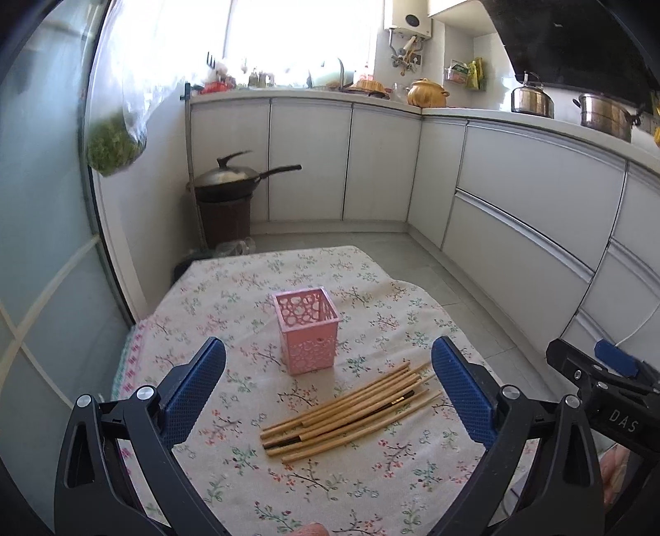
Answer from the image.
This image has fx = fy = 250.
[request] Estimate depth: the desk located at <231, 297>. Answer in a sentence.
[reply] The desk located at <231, 297> sits about 47.3 cm away.
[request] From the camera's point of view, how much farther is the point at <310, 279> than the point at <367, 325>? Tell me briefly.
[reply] 10.0 cm, approximately.
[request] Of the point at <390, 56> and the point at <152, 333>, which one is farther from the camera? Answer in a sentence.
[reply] I think the point at <390, 56>.
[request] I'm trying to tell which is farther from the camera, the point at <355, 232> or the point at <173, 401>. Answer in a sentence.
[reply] The point at <355, 232> is farther.
